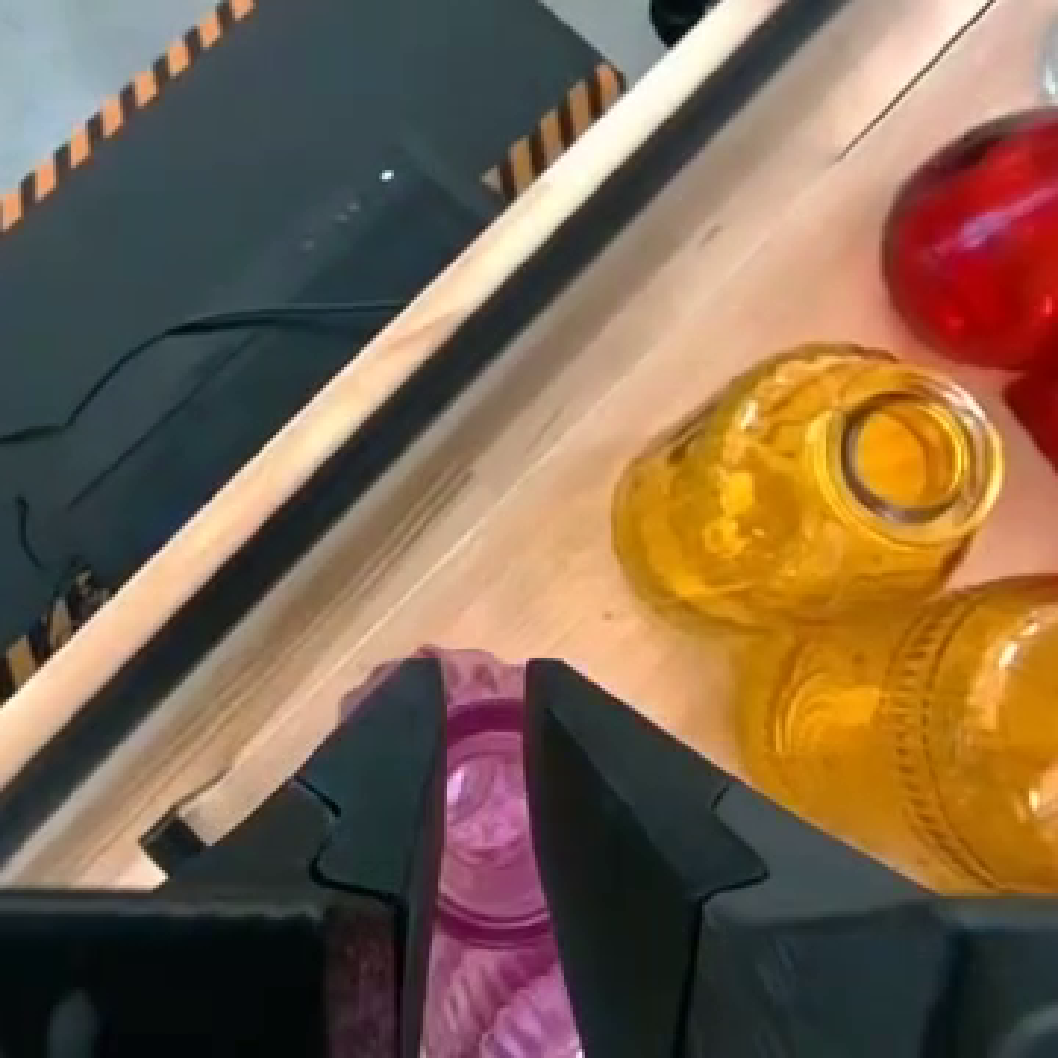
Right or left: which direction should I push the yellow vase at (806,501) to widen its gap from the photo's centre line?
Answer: right
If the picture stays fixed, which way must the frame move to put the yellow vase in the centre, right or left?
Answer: right
